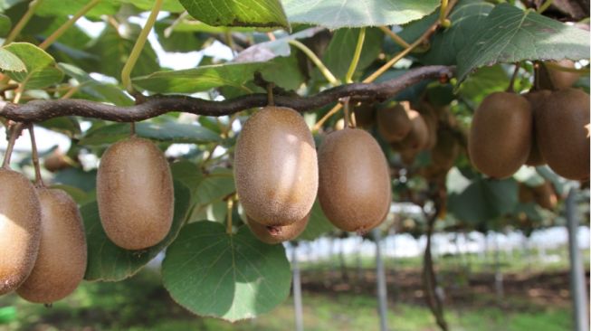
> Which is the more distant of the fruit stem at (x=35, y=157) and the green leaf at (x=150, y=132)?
That's the green leaf.
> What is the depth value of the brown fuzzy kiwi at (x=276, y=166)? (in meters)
About 0.481 m.
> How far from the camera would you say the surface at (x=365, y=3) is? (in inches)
About 19.7 in.
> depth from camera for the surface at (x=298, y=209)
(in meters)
Depth: 0.484 m.
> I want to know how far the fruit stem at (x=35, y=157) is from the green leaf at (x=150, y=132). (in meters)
~0.108 m
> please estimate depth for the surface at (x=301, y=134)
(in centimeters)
It's 49.7 cm away.
